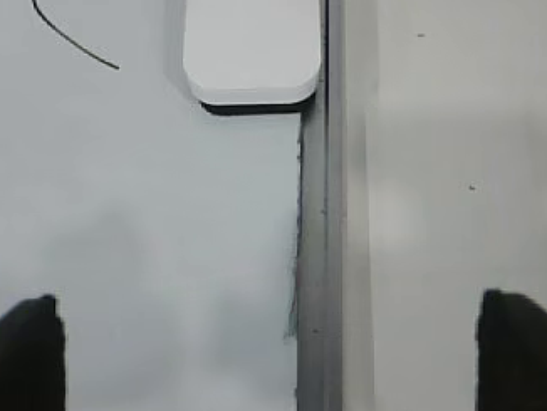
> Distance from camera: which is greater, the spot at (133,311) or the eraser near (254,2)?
the eraser near (254,2)
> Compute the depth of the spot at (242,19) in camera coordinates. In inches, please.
15.0 in
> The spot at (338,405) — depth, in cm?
30.4 cm
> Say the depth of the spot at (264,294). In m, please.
0.329 m
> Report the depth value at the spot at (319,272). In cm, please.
33.5 cm
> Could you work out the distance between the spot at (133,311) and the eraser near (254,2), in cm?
15.7 cm
